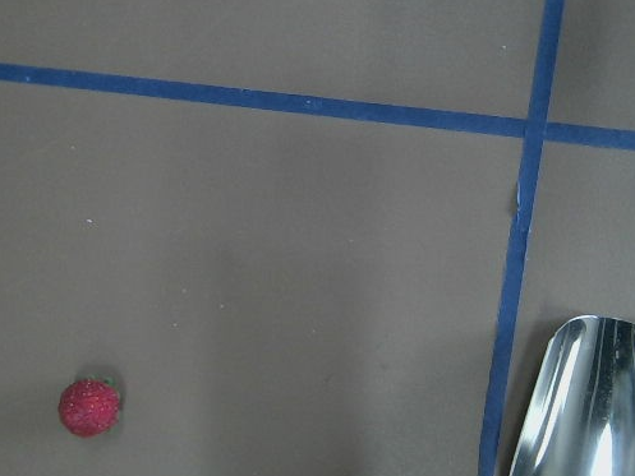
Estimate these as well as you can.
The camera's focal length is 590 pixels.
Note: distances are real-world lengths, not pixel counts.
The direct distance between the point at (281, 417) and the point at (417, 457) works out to 8.0 cm.
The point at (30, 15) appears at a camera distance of 35.5 cm.
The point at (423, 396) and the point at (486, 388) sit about 3.5 cm from each other.
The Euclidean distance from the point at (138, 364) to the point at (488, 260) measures 21.1 cm.
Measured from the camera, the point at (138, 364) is 35.0 cm away.
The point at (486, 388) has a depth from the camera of 32.2 cm.
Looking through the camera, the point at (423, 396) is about 32.7 cm away.
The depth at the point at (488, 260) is 32.1 cm.
